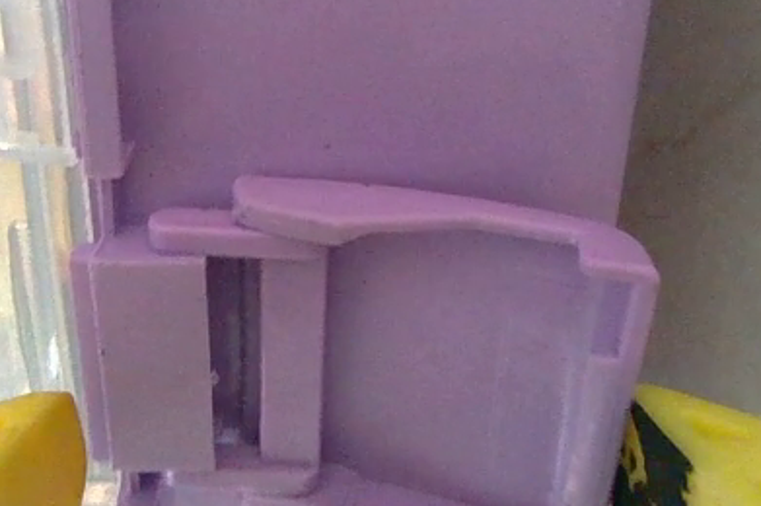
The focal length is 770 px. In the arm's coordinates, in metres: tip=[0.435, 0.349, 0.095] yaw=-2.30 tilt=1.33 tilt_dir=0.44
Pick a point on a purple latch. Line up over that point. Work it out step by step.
Purple latch: pixel (374, 335)
Spot straight below the gripper: (338, 431)
Offset right in the image ≈ 0.007 m
Offset up in the image ≈ 0.014 m
Image right, in the arm's axes = (cos(yaw), sin(yaw)) = (cos(-2.30), sin(-2.30)) = (-0.666, -0.746)
Image up, in the arm's axes = (-sin(yaw), cos(yaw)) = (0.746, -0.666)
Move = offset right × image right + offset up × image up = 0.007 × (-0.666, -0.746) + 0.014 × (0.746, -0.666) = (0.006, -0.015) m
Target = tip + move = (0.435, 0.349) + (0.006, -0.015) = (0.441, 0.334) m
Distance to move = √(0.006² + (-0.015)²) = 0.016 m
Lined up to begin with (within 0.02 m)? 0.016 < 0.02, so yes
